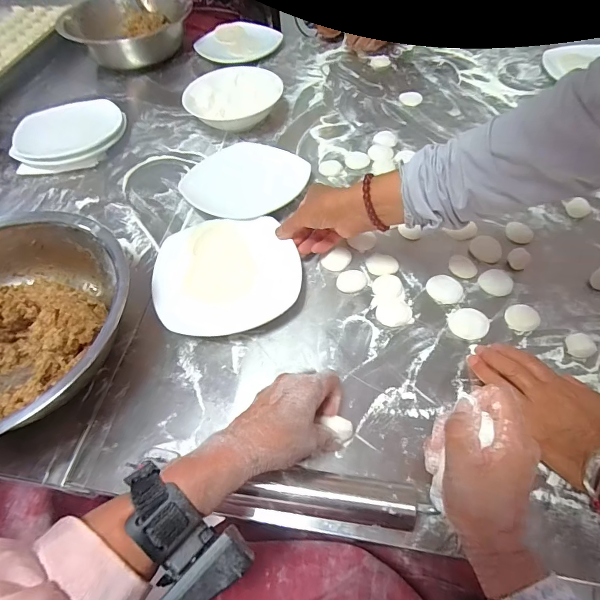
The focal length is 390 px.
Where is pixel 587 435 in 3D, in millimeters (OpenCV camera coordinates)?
(255, 120, 345)

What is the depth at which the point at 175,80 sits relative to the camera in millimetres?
853

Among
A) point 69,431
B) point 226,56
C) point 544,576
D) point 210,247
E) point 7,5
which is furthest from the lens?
point 7,5

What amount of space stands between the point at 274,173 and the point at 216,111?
212 millimetres

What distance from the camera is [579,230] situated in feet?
1.747

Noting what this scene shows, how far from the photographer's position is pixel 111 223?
59.1cm

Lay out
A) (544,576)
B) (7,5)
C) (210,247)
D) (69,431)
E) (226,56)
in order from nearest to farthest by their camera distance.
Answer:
(544,576)
(69,431)
(210,247)
(226,56)
(7,5)

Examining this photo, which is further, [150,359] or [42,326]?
[150,359]

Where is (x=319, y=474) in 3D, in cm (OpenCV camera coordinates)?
(1.7, 15.3, 34.1)

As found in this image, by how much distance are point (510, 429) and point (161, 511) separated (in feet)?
0.771

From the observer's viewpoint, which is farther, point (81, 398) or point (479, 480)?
point (81, 398)

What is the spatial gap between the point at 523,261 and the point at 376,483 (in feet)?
1.140

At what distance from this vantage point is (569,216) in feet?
1.809

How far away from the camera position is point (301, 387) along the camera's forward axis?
1.091ft

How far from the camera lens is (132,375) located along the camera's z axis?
44.0 centimetres

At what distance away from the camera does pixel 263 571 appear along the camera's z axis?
382 millimetres

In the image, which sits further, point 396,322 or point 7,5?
point 7,5

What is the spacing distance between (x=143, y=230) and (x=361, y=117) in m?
0.440

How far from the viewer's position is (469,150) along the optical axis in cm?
33.7

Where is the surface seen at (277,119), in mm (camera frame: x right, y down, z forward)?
(-42, -342, 736)

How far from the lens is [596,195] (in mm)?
577

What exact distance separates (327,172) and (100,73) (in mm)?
692

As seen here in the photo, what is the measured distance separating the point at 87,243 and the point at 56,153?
0.332m
